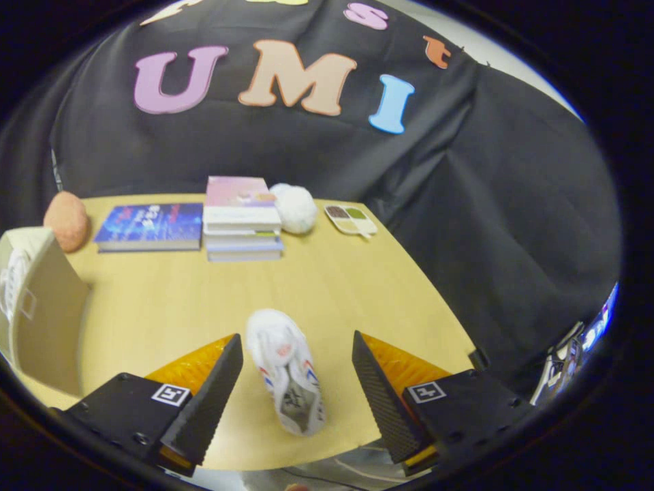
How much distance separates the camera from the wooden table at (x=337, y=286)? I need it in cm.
46.5 cm
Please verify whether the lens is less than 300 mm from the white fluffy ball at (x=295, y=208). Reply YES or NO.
NO
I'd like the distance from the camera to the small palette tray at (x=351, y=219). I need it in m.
0.710 m
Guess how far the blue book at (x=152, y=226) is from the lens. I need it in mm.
389 mm
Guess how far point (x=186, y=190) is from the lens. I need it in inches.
26.2 in
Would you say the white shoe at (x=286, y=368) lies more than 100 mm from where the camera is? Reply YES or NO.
YES
